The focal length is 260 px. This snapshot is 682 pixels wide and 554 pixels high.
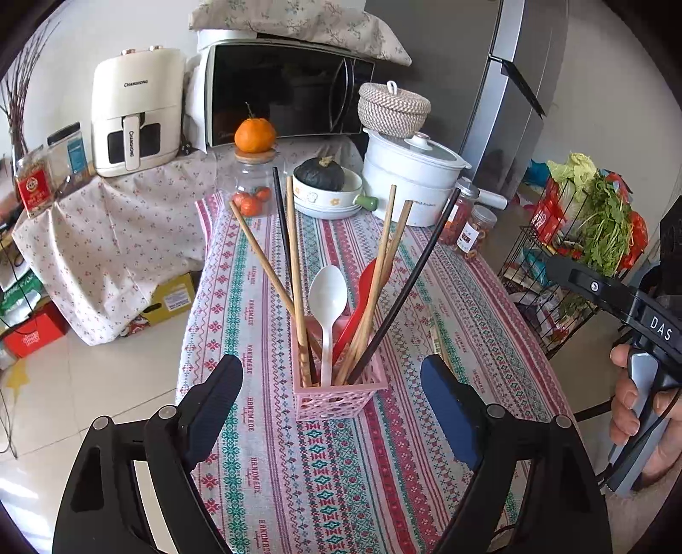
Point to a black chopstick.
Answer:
[407,287]

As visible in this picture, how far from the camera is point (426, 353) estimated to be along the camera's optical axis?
1.170 ft

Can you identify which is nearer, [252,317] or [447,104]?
[252,317]

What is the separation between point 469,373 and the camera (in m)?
0.338

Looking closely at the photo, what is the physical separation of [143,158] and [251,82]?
0.969 ft

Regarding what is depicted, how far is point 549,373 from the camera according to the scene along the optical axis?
13.37 inches

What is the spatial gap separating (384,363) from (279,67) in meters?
0.640

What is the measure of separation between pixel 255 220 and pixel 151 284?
1.040 ft

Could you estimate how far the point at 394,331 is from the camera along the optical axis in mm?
378

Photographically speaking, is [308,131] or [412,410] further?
[308,131]

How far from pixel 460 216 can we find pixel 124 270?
0.818 meters

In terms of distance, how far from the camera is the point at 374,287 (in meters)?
0.223

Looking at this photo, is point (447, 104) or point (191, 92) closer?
point (191, 92)

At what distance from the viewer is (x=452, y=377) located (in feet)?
0.301

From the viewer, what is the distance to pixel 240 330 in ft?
1.102

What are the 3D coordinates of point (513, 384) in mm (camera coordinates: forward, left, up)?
(326, -290, -155)

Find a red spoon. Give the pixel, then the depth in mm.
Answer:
(365, 293), 243 mm

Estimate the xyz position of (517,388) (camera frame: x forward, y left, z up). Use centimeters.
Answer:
(31.8, -29.3, -16.1)

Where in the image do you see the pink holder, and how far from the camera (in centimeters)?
(337, 394), 21.1 centimeters

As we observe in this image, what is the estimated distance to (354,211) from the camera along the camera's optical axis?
0.553 m

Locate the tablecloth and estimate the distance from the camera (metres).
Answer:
[264, 469], 0.218 metres

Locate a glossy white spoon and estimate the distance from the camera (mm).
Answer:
(327, 298), 239 mm
